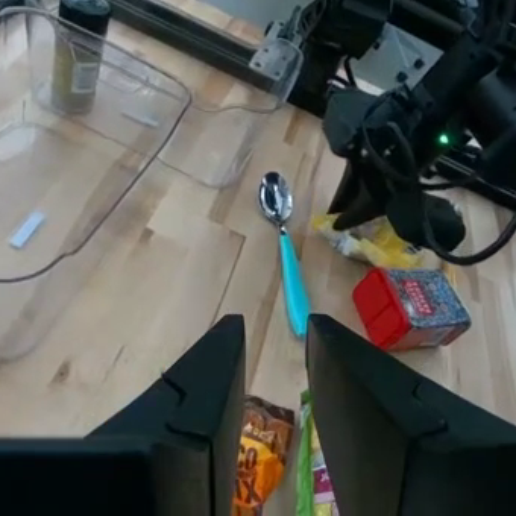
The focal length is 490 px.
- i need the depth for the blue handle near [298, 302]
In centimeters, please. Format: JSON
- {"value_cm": 42.6}
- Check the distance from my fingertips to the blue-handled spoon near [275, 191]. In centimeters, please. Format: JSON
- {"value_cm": 41.3}
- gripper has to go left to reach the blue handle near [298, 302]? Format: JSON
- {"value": false}
